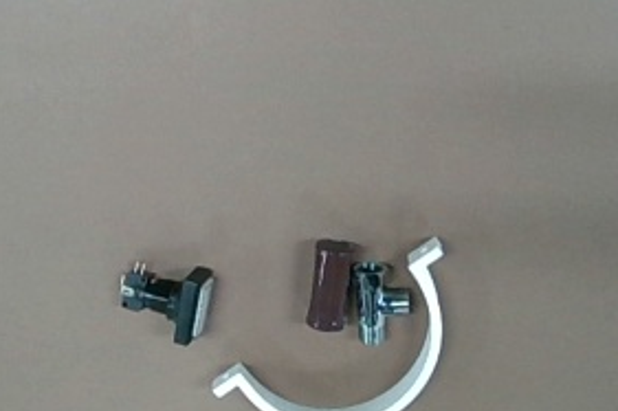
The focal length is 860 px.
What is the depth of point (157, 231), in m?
0.631
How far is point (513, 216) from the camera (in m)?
0.614
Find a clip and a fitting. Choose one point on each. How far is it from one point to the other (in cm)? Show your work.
Clip: at (396, 398), depth ≈ 62.6 cm
Fitting: at (374, 302), depth ≈ 61.4 cm
Difference across the image ≈ 7.6 cm
Depth difference = 62.6 − 61.4 = 1.2 cm
Straight-line distance = √(difference across the image² + depth difference²) = √(7.6² + 1.2²) = 7.7 cm
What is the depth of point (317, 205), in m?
0.620
